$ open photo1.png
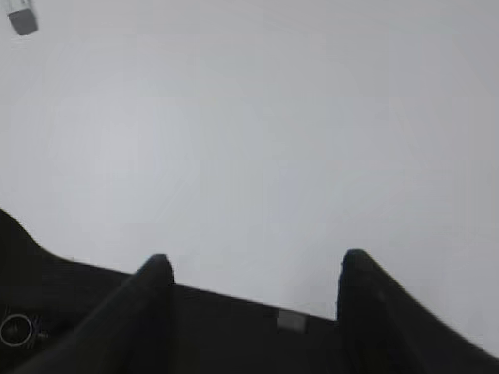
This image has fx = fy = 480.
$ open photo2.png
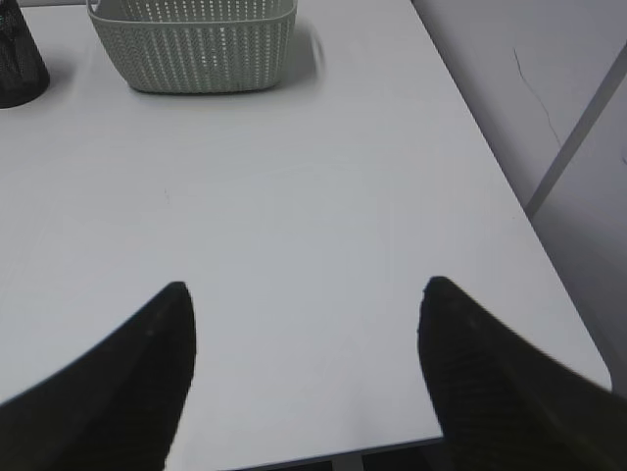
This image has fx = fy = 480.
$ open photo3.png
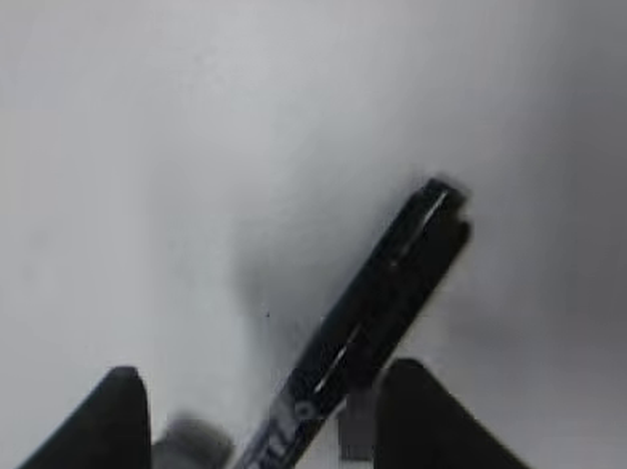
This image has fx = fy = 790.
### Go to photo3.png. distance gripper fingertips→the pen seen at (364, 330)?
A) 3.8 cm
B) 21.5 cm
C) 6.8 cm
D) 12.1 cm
A

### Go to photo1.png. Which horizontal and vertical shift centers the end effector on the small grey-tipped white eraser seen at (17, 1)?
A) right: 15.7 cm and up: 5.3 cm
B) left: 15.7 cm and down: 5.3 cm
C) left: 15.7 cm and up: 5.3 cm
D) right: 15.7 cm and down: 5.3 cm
C

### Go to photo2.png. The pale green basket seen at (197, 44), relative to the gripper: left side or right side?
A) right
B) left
B

